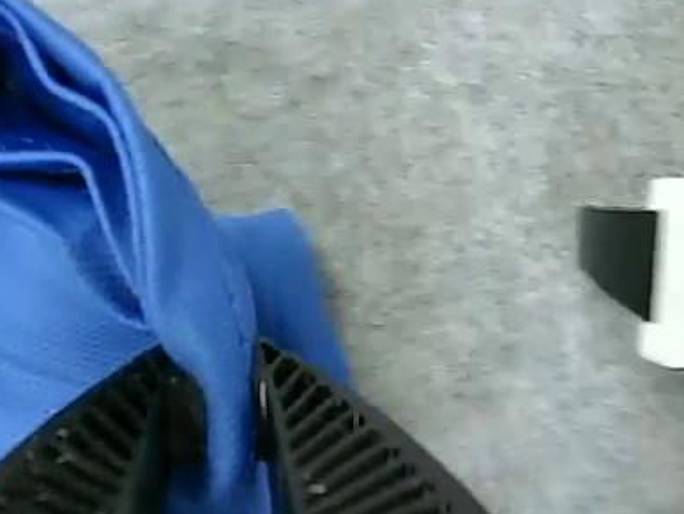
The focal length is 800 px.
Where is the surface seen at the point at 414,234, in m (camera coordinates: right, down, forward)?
(0.021, -0.007, 0.239)

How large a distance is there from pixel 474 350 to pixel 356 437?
13.2 cm

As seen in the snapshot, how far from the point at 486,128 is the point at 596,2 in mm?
68

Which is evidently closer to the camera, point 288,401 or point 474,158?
point 288,401

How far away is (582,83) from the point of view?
0.27 metres

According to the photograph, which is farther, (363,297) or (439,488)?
(363,297)

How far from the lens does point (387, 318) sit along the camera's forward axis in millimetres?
228

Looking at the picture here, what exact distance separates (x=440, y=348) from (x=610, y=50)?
124mm

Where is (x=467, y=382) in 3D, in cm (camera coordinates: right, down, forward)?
(3.4, 3.5, 22.9)

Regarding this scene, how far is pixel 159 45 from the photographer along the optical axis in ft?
0.77

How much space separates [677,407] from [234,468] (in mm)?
162

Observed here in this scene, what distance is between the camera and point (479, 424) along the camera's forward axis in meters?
0.23

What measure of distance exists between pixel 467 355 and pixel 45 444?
151 millimetres

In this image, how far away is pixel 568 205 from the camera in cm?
25.6

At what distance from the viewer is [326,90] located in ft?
0.81

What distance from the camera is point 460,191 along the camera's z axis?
0.25 metres

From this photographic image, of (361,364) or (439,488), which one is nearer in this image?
(439,488)

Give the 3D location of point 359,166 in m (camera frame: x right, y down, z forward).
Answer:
(0.005, -0.027, 0.241)

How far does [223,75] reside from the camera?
23.8 cm

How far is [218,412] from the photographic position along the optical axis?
12.3 centimetres

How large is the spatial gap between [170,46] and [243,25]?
0.02 meters
